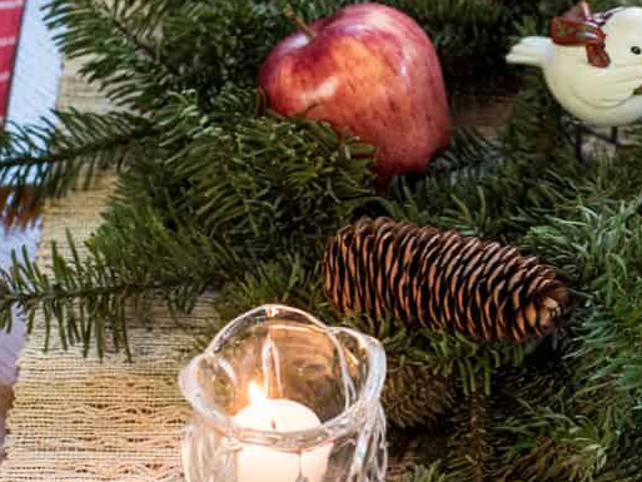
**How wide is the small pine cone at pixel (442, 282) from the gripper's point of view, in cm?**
4

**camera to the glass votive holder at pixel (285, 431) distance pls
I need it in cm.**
110

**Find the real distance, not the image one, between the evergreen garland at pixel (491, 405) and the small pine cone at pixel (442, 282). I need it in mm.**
57

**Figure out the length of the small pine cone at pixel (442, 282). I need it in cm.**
9

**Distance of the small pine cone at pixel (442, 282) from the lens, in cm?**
112

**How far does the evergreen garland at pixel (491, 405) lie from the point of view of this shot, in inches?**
45

